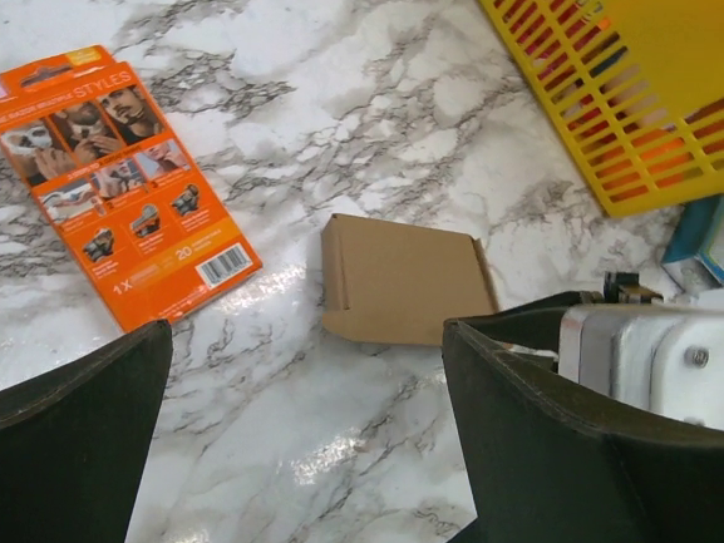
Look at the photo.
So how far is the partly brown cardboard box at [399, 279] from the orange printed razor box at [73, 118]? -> About 9.8 in apart.
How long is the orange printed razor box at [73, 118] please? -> It comes to about 7.9 in.
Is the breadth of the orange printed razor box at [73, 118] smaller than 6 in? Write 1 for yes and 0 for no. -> 1
